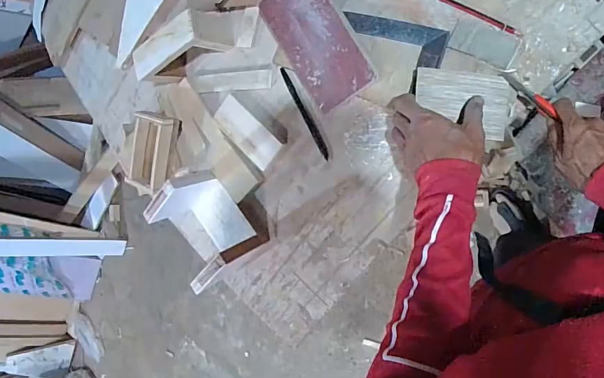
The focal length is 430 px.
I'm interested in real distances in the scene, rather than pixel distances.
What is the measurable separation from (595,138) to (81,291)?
239.6 centimetres

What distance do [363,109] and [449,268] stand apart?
27.5 centimetres

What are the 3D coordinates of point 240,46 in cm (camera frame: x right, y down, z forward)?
(-10.8, -22.0, 64.9)

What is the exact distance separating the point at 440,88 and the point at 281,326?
44.4 centimetres

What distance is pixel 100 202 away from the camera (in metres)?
1.95

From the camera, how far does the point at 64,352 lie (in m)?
2.36

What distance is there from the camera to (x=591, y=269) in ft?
1.12

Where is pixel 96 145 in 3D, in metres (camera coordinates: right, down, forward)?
(-1.009, -0.230, 1.895)

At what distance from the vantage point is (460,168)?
1.341ft

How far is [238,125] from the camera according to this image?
2.132 feet

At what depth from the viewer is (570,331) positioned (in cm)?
25.6

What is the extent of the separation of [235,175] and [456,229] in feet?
1.23

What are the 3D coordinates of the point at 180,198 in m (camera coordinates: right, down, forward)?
(-0.218, 0.010, 0.740)

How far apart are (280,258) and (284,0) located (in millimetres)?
378

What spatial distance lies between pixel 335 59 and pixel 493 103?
208mm

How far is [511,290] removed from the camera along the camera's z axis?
1.354 ft

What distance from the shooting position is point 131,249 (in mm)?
1916

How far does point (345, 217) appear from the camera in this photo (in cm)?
60.9
